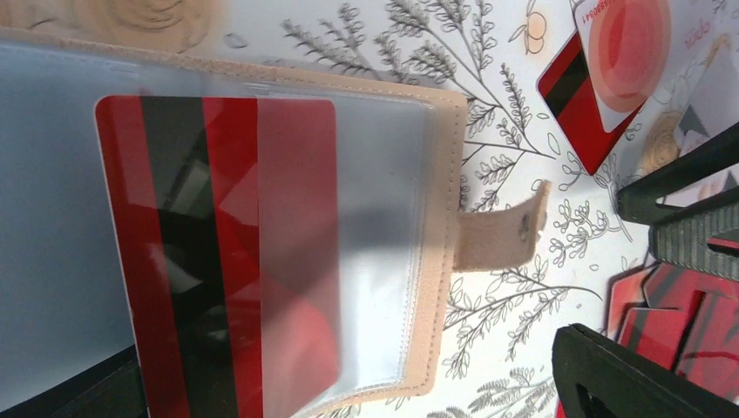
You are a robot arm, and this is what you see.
What's the straight distance from point (163, 42) over to the tan card holder located at (440, 219)? A rough figure will do.
approx. 0.09 m

What's the difference between how far point (655, 181) is and how far point (226, 325) is from the camera? A rough figure will do.
approx. 0.08 m

Is the tan card holder located at (440, 219) or is point (152, 297) the farther one from the camera?
the tan card holder located at (440, 219)

